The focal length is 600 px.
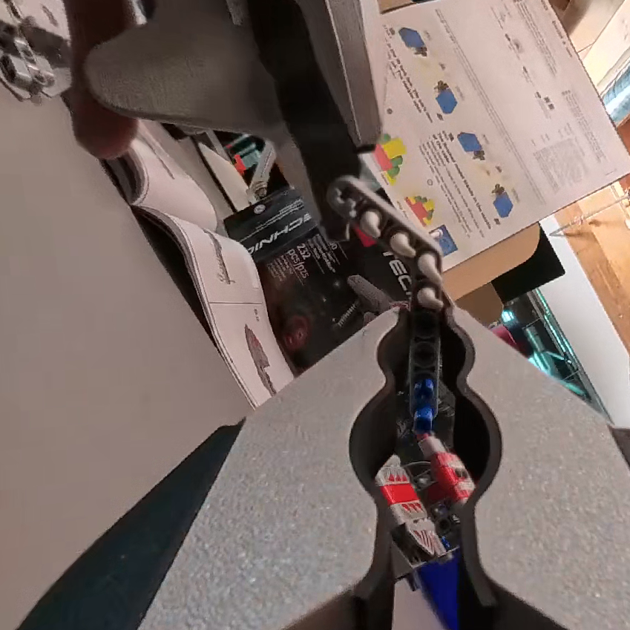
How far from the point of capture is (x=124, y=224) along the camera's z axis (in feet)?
1.162

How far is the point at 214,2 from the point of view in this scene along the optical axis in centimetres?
17.8

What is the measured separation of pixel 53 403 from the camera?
0.671ft

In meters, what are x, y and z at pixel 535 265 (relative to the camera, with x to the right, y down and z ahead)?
(0.684, -0.142, 1.740)

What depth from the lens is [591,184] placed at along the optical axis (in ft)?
2.387

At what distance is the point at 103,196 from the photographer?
0.352m

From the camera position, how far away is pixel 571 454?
0.268 feet

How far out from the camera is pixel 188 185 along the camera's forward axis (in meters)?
0.460

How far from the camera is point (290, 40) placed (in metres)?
0.169

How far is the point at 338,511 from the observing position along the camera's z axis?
0.256ft

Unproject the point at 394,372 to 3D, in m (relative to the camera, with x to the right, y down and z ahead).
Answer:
(0.018, 0.013, 0.123)
